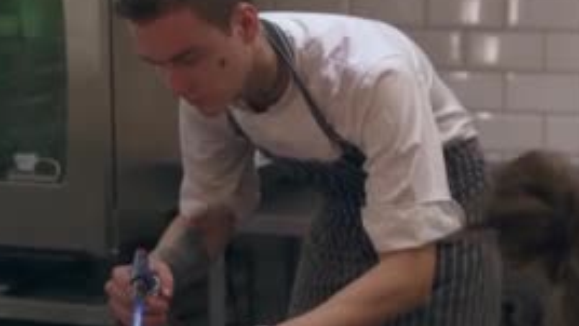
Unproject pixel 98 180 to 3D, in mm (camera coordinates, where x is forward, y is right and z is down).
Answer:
(4107, -459, 41)

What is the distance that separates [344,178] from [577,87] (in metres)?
1.53

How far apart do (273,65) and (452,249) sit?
0.49 meters

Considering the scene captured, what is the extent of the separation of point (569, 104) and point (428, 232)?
1751 mm

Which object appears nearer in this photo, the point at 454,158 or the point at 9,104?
the point at 454,158

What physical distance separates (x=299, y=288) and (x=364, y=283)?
52cm

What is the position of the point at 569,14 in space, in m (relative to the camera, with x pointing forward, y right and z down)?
(4.42, 0.74, -0.40)

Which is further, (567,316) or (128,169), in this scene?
(128,169)

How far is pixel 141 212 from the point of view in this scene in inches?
165

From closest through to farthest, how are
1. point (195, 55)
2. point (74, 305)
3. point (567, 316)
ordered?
point (567, 316) → point (195, 55) → point (74, 305)

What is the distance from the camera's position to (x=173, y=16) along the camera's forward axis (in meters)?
2.70

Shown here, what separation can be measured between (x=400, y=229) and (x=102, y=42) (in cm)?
146

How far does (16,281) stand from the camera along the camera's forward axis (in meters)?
4.24

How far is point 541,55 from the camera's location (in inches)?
176

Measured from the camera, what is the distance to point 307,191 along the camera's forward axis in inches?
176

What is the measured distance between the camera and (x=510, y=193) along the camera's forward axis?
5.75ft

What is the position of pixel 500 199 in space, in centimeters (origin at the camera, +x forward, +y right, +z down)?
(176, 22, 4)

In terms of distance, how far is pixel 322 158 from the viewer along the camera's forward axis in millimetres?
3034

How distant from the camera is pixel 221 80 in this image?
9.10 ft

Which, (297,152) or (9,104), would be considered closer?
(297,152)

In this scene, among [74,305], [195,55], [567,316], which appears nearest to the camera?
[567,316]

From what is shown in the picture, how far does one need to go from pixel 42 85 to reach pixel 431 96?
135 cm

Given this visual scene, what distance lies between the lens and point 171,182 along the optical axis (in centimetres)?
428
